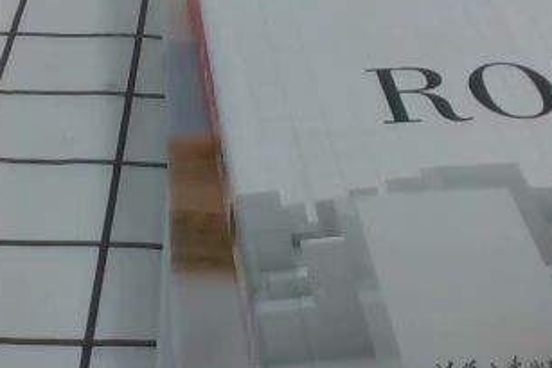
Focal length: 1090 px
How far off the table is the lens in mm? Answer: 215 millimeters
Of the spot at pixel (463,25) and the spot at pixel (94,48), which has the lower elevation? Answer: the spot at pixel (94,48)
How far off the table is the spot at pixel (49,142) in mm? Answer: 0 millimeters
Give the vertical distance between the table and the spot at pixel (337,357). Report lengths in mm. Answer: 46 millimeters
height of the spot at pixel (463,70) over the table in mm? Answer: 45 millimeters
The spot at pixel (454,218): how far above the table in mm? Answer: 46 millimeters
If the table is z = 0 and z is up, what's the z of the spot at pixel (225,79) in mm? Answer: 44 millimeters
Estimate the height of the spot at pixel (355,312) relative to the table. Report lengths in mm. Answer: 46 millimeters
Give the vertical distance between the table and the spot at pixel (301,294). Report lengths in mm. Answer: 45 millimeters
